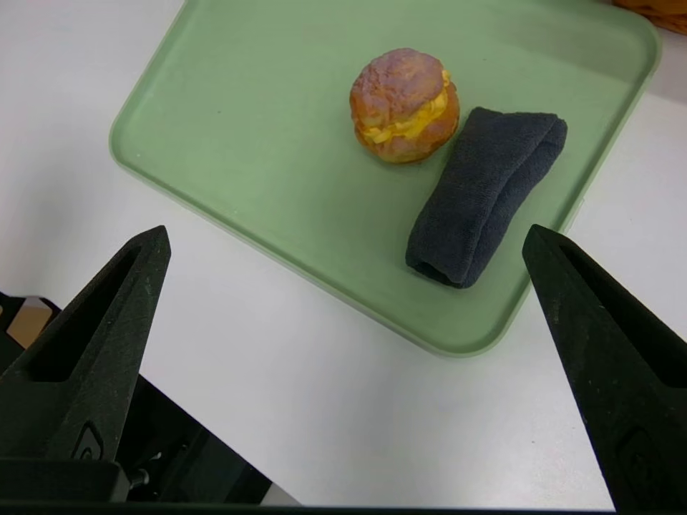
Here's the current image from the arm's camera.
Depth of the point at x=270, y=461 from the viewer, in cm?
33.7 centimetres

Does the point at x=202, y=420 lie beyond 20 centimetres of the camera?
yes

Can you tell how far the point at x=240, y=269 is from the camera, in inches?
14.7 inches

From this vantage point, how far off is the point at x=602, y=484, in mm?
292 millimetres

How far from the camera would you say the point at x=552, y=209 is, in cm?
33.0 centimetres

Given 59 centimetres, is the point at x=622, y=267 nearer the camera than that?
yes

